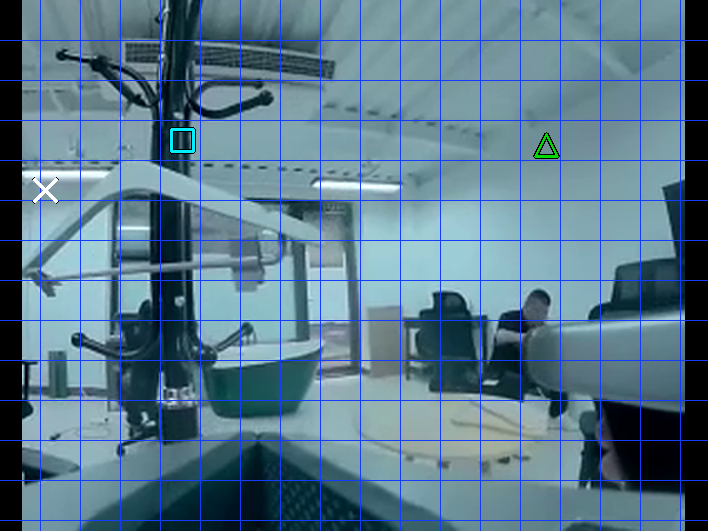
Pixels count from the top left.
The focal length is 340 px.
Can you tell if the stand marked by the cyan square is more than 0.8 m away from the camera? No
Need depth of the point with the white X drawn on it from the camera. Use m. 4.13 m
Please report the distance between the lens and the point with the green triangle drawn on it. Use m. 4.60 m
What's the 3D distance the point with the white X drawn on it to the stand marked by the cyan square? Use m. 6.07 m
